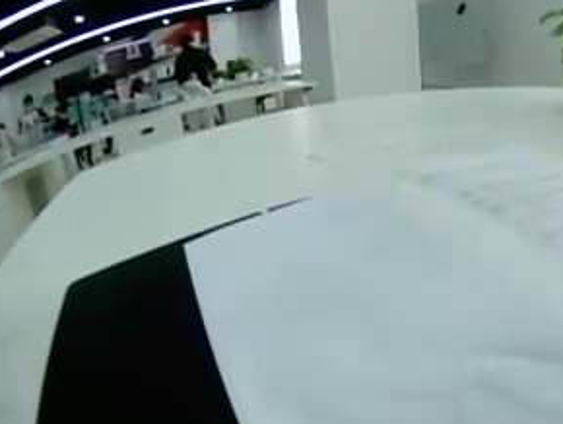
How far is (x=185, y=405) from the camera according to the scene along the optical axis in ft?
0.54

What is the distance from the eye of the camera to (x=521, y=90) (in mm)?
1121

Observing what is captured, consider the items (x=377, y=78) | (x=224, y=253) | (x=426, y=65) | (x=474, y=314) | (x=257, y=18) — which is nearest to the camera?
(x=474, y=314)

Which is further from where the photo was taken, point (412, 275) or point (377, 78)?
point (377, 78)

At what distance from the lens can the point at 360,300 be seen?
0.20m

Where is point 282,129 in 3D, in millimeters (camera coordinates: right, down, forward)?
(-3, -160, 787)

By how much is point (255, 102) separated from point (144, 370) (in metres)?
4.88

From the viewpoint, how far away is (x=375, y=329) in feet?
0.58

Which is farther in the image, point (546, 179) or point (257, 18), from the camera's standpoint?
point (257, 18)

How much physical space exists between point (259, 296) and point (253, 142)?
1.648 feet

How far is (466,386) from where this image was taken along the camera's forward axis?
13.2 cm

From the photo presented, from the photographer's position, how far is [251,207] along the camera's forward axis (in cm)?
38.4

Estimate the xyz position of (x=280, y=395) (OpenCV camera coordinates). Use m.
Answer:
(-0.003, 0.074, 0.155)

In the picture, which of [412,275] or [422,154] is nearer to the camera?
[412,275]

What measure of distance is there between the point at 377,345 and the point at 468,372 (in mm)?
43

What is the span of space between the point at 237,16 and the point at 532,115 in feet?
22.00

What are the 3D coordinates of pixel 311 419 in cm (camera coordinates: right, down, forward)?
(0.9, 7.7, 14.0)

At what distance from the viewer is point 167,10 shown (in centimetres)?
609.3

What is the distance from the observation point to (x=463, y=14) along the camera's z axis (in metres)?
2.93

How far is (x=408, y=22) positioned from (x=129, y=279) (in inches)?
121.54

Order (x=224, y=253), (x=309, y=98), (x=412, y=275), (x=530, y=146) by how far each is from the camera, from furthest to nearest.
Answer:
(x=309, y=98)
(x=530, y=146)
(x=224, y=253)
(x=412, y=275)

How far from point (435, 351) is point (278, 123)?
0.76 m

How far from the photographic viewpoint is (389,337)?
0.17 meters
